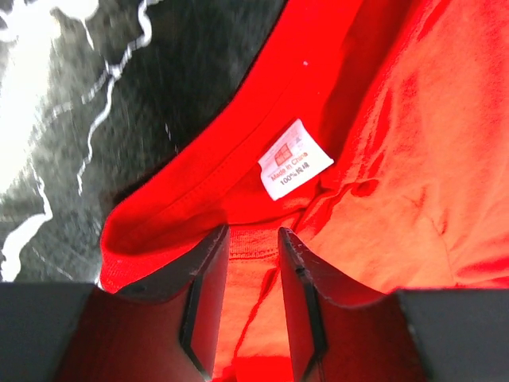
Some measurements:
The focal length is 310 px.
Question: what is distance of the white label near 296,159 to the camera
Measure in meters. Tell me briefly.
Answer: The camera sees the white label near 296,159 at a depth of 0.125 meters.

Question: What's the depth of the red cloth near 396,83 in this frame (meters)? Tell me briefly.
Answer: The red cloth near 396,83 lies at roughly 0.131 meters from the camera.

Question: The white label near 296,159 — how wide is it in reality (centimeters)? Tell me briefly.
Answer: The white label near 296,159 measures 2.9 centimeters across.

